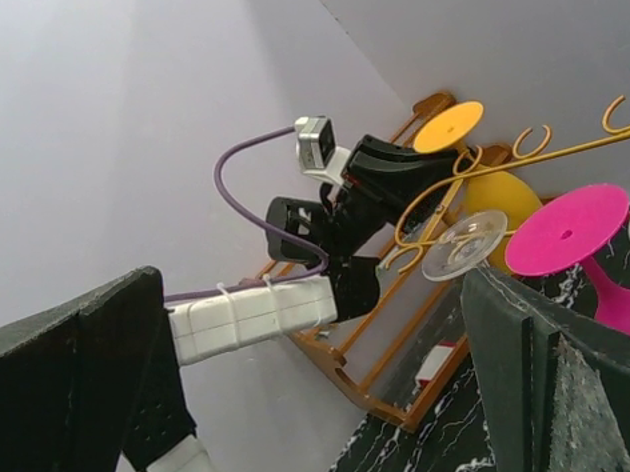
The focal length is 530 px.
Between the surface at (369, 322) and the surface at (59, 396), the one that comes first in depth is the surface at (59, 396).
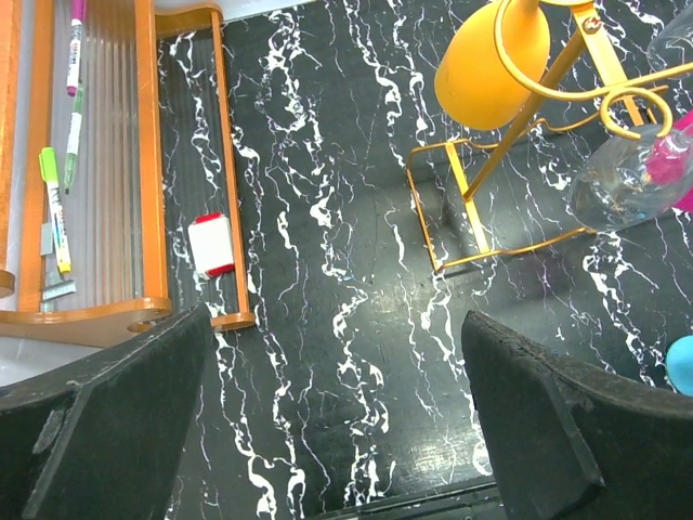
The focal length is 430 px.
Between the surface at (363, 49) and the surface at (345, 471), the one that comes first in depth is the surface at (345, 471).
